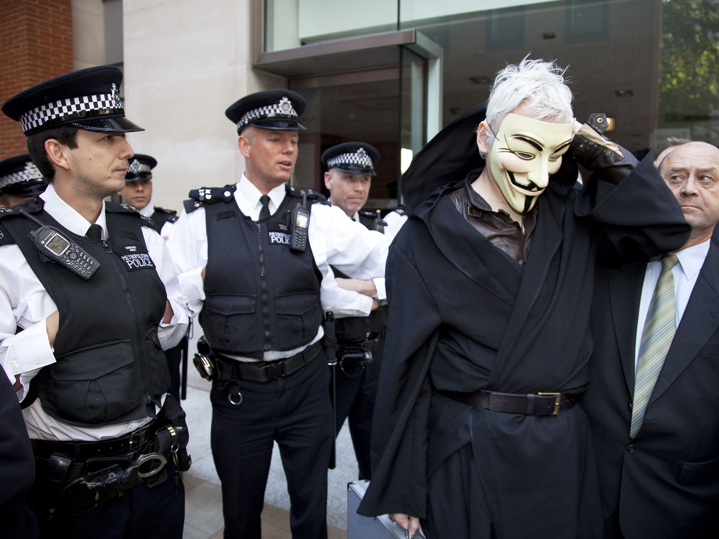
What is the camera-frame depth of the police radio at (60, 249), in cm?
183.0
